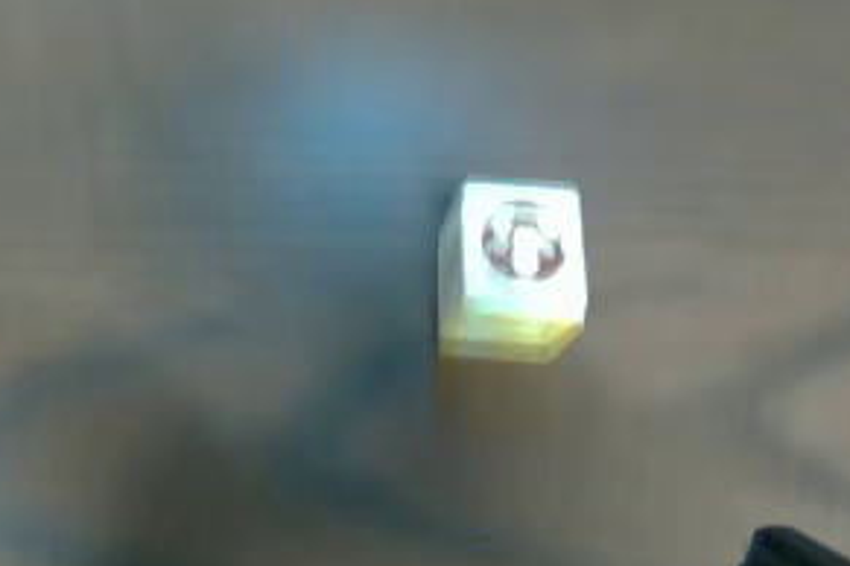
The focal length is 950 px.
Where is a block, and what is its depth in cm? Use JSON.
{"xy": [509, 252], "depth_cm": 22.6}
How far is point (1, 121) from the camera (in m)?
0.268
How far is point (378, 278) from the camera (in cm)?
25.3
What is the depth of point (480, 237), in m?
0.227
